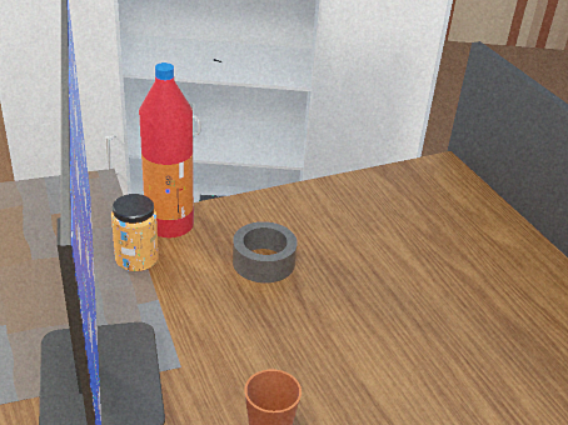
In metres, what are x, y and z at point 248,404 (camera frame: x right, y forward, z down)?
(-0.047, 1.029, 0.250)

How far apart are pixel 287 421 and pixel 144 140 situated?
551mm

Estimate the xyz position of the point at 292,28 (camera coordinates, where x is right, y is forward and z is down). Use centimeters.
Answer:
(2.4, 238.3, -53.7)

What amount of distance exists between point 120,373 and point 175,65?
1284 millimetres

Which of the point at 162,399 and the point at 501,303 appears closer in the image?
the point at 162,399

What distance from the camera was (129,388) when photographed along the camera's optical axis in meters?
1.137

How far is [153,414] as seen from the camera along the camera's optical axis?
3.614 ft

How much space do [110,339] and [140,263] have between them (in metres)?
0.172

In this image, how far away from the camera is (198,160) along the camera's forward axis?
2.361 meters

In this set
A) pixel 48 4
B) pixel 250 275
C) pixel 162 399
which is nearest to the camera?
pixel 162 399

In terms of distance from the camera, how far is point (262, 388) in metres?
1.078

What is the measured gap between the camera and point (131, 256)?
1334 millimetres

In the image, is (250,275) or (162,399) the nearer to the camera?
(162,399)

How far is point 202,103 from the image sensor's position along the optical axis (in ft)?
8.320

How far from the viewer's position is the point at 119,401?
111.6 cm

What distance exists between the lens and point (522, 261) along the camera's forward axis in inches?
57.16

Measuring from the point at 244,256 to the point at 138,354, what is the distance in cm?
25.4
